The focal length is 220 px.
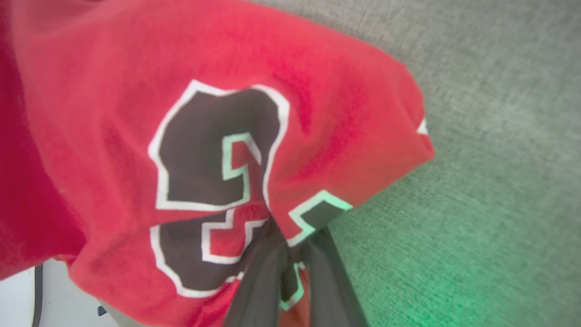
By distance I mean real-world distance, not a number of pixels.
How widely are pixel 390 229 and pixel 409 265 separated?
15 millimetres

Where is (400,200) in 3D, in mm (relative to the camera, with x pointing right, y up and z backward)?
(39, -13, -80)

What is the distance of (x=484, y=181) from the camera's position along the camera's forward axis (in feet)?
0.233

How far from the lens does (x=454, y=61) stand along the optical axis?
0.235ft

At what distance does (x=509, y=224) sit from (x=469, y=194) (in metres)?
0.015

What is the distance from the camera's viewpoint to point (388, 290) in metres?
0.084

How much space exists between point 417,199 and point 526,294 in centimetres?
4.6

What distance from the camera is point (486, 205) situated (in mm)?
71

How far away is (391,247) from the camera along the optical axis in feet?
0.269

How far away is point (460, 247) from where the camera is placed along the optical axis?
7.5cm

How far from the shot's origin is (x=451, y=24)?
2.81 inches

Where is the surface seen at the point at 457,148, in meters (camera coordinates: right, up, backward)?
(0.055, 0.005, -0.073)

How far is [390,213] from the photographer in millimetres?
81

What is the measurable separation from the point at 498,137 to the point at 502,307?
5.8 cm

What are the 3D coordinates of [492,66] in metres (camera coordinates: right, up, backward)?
(0.064, 0.031, -0.068)

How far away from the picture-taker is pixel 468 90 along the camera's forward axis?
0.071 meters

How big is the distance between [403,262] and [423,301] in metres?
0.016
